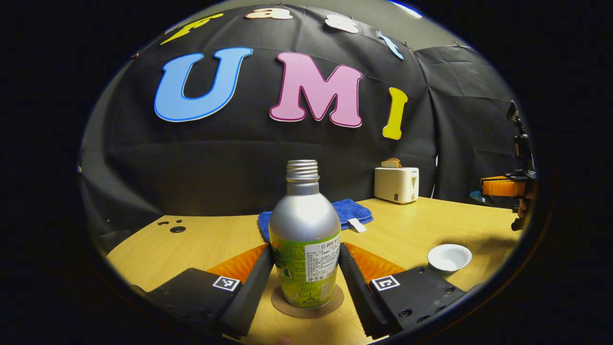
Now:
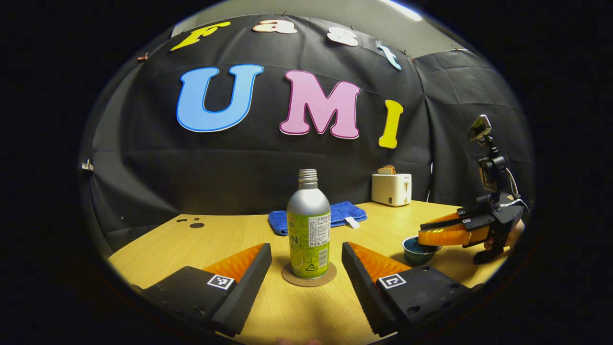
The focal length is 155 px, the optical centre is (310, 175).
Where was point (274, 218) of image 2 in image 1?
[264, 221]
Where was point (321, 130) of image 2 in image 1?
[318, 117]
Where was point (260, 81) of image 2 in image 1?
[248, 63]
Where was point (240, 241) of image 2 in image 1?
[223, 251]
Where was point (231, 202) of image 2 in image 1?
[216, 202]
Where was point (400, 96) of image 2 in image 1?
[404, 85]
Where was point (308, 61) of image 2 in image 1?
[304, 44]
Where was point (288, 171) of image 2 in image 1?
[280, 164]
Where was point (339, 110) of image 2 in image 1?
[339, 95]
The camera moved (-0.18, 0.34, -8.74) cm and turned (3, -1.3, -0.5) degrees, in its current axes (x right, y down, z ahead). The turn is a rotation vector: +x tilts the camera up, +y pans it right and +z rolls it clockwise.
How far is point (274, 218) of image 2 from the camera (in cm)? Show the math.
Same point in image 1: (264, 221)
Lens distortion: too large to triangulate
Depth ≈ 47.8 cm
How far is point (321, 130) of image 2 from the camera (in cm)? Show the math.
Same point in image 1: (318, 117)
Lens distortion: too large to triangulate
Depth ≈ 58.6 cm
